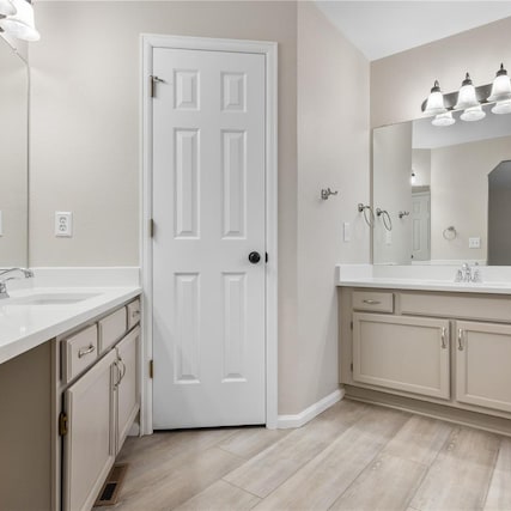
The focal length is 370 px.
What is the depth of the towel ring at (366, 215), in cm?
270.7
